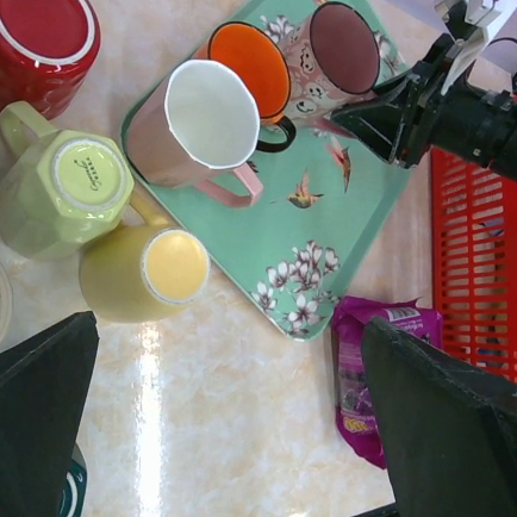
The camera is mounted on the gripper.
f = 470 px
(1) Along the gripper's pointing direction, would the mug @ <62, 197> lie beyond a 7 cm advance?
Solution: Yes
(2) What's the forward offset of the teal tray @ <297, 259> from the fingertips along the tool axis?
Solution: Roughly 26.8 cm.
(3) Left or right of the gripper: the purple pouch?
Solution: The purple pouch? right.
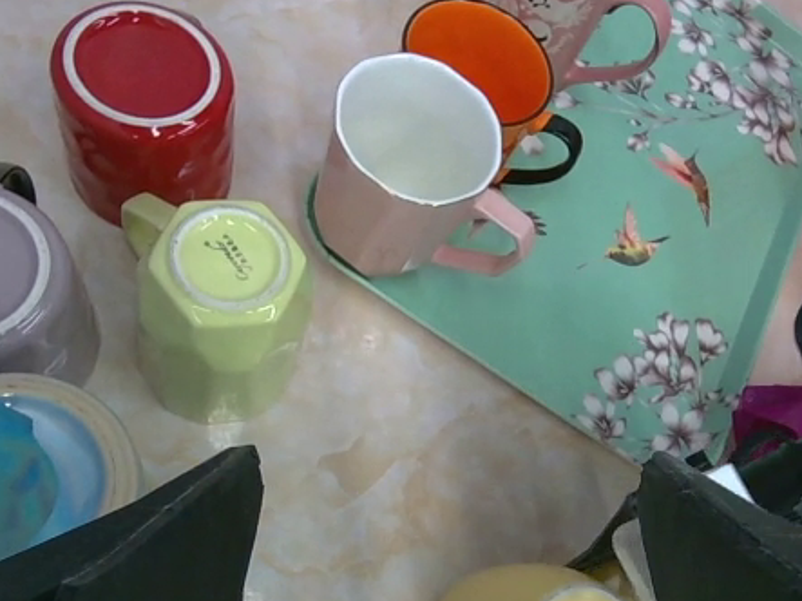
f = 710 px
(4) Along the gripper's pointing direction, would the teal tray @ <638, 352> lie beyond a 10 cm advance?
Solution: Yes
(5) What's the forward offset of the black handle @ <6, 174> from the fingertips along the tool axis?
Solution: Roughly 19.6 cm.
(6) Left or right of the gripper: the teal tray?
Solution: The teal tray? right.
